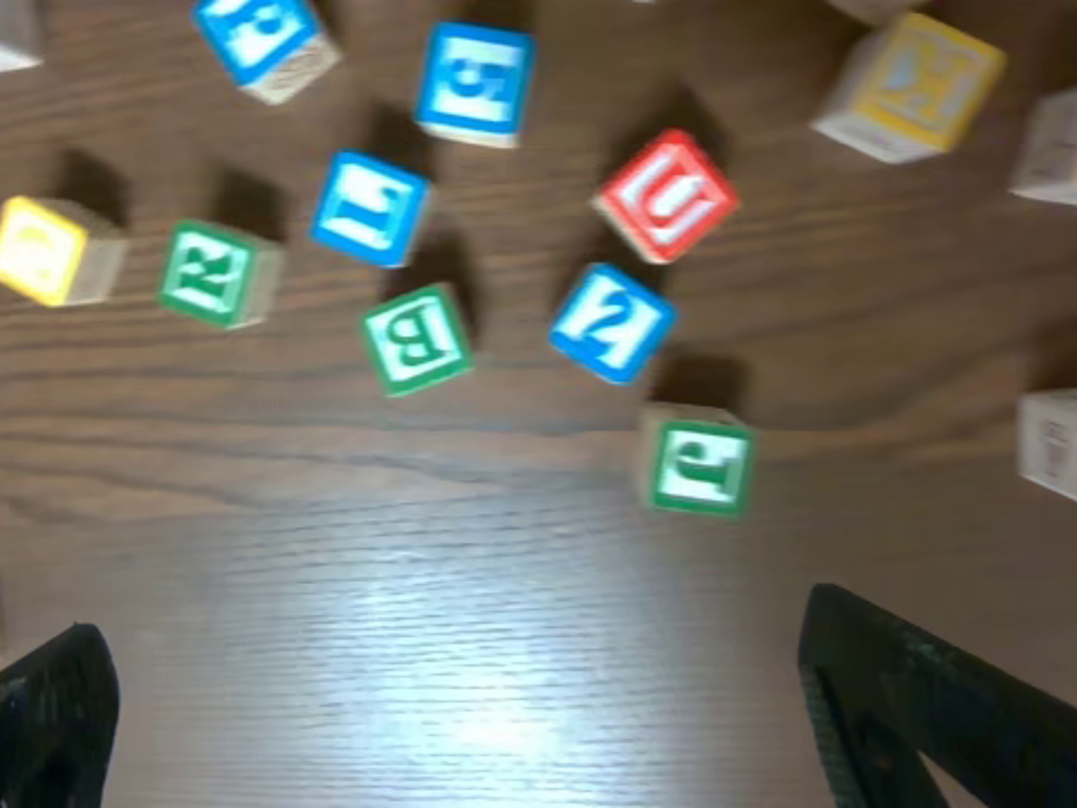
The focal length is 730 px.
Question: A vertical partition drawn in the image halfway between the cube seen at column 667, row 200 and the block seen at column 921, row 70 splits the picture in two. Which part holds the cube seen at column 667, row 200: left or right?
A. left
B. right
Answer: A

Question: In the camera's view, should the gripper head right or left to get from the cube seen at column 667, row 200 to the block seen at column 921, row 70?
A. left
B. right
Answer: B

